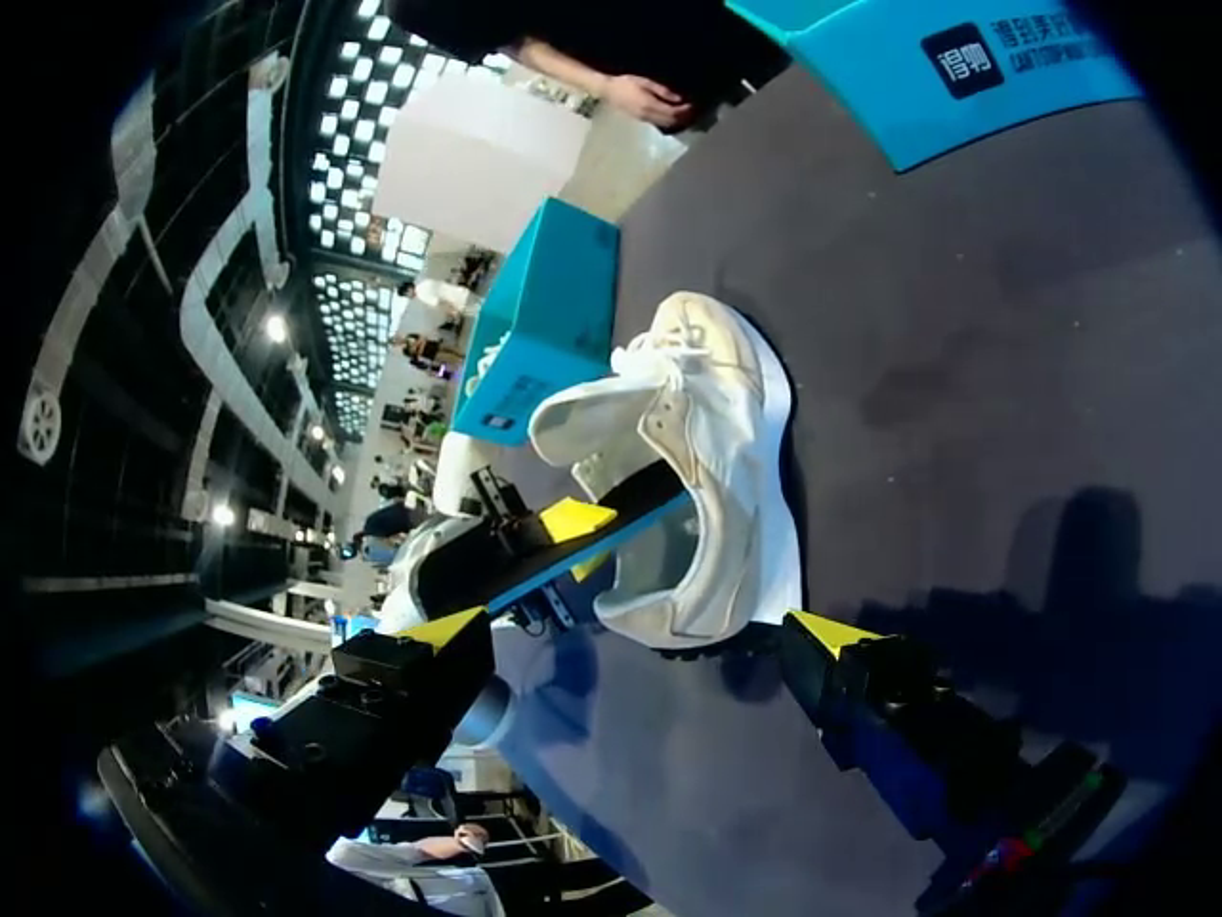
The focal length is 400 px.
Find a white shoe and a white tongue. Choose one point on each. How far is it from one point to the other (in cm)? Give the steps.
White shoe: at (694, 396), depth ≈ 23.8 cm
White tongue: at (579, 421), depth ≈ 22.4 cm
Difference across the image ≈ 6.9 cm
Depth difference = 23.8 − 22.4 = 1.4 cm
Straight-line distance = √(difference across the image² + depth difference²) = √(6.9² + 1.4²) = 7.0 cm
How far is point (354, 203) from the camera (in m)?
4.37
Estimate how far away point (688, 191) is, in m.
0.45
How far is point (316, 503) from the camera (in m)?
6.01
